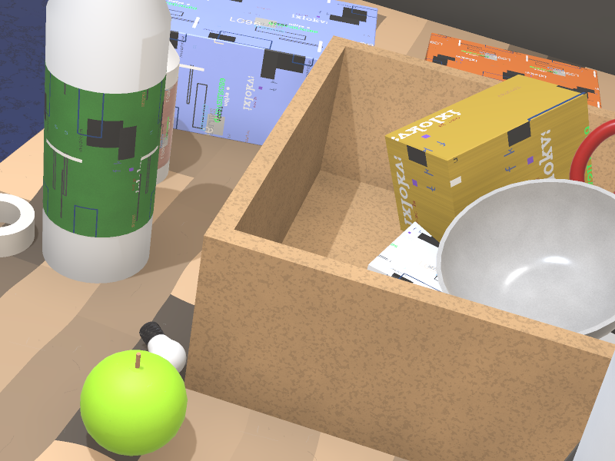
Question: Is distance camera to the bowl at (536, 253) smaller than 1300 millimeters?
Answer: yes

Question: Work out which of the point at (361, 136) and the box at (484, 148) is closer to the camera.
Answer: the box at (484, 148)

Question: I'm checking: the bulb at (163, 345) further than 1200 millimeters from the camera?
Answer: no

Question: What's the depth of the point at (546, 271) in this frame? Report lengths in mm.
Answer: ~652 millimeters

